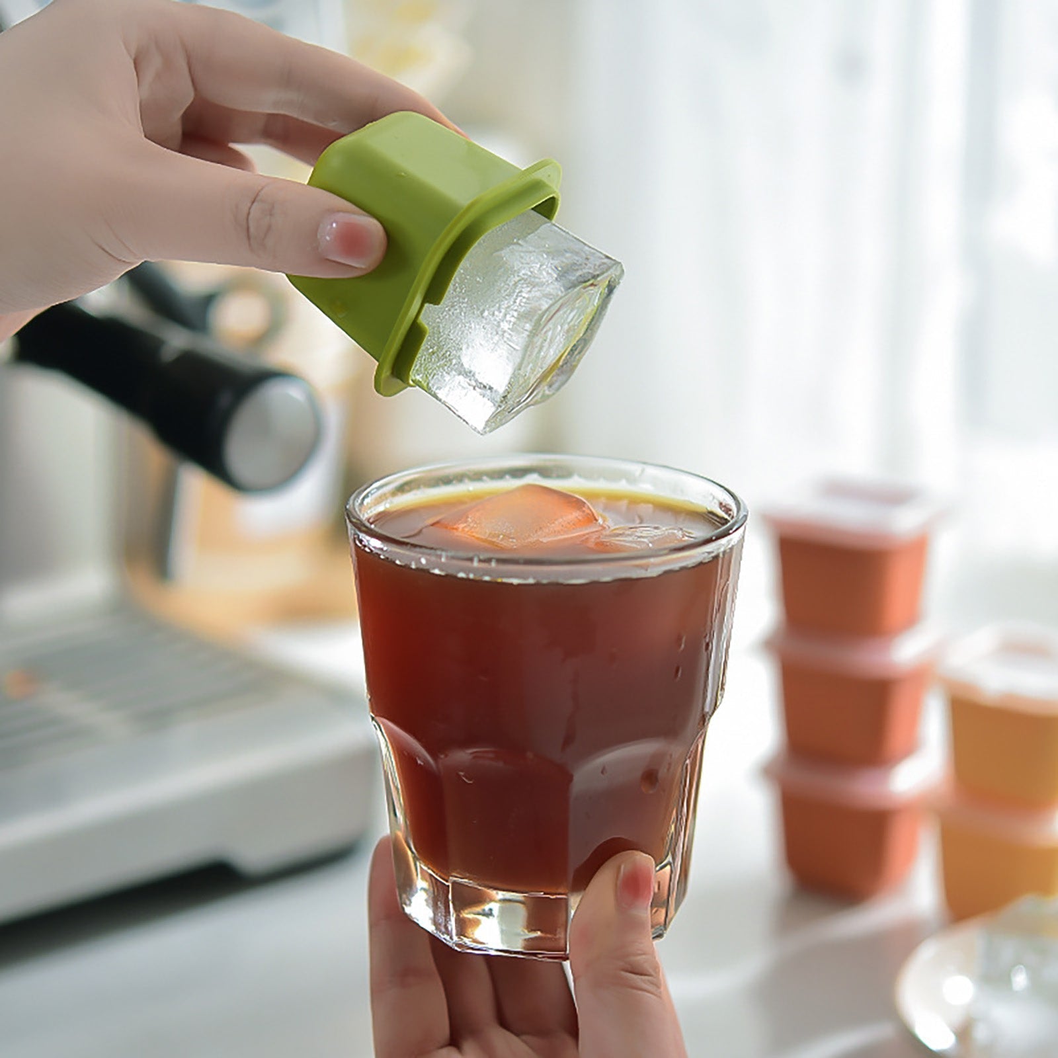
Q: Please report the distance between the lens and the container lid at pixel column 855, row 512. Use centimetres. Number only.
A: 67.8
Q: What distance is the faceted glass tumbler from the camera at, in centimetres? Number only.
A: 43.4
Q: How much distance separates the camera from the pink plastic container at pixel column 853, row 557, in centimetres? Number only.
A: 65.4
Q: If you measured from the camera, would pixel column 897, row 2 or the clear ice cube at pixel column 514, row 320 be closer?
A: clear ice cube at pixel column 514, row 320
